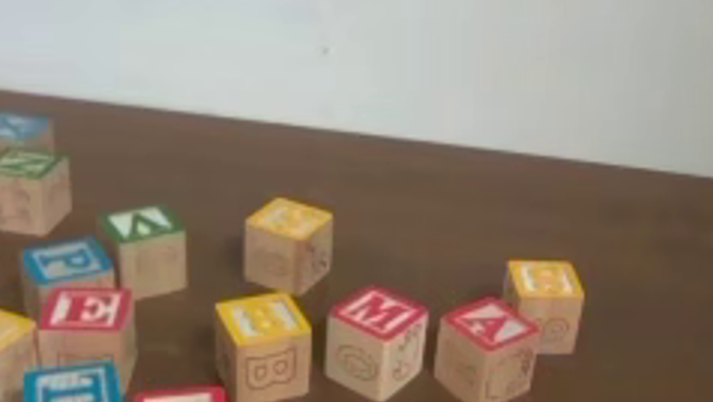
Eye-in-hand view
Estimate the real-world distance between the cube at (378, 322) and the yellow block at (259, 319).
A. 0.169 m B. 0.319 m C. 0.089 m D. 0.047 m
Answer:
D. 0.047 m
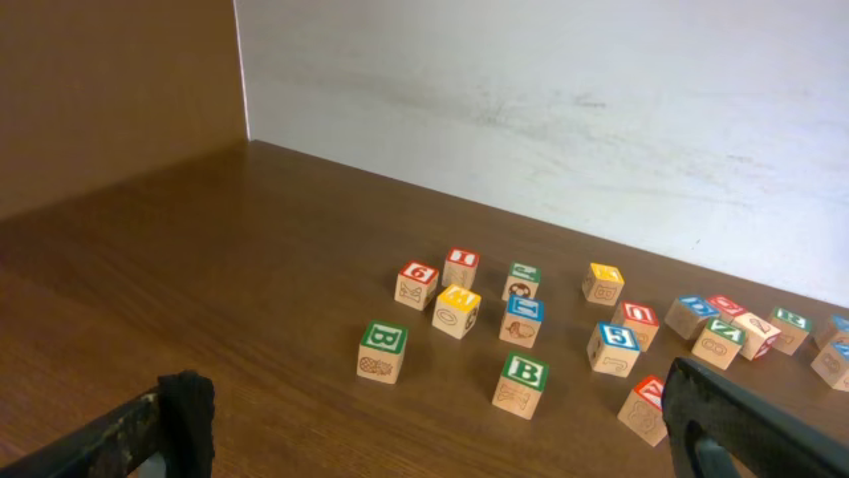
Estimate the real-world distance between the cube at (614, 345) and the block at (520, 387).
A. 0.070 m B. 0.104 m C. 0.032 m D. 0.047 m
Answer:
B. 0.104 m
